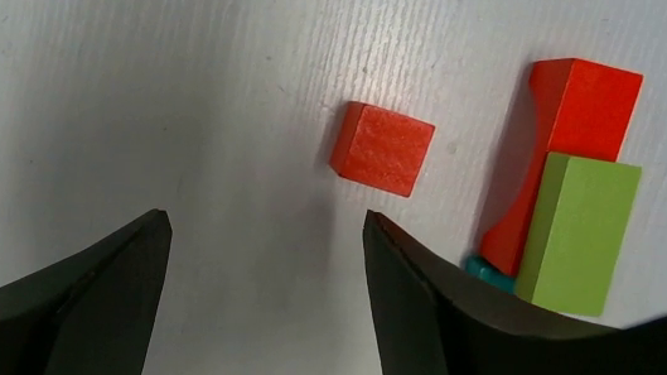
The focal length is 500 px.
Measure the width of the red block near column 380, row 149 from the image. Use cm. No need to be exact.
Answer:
Roughly 3 centimeters
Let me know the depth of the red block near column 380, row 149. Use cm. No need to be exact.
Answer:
Roughly 16 centimeters
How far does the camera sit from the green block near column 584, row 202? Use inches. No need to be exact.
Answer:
Roughly 6 inches
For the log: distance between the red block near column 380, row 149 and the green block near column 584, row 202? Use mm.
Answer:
Roughly 64 millimeters
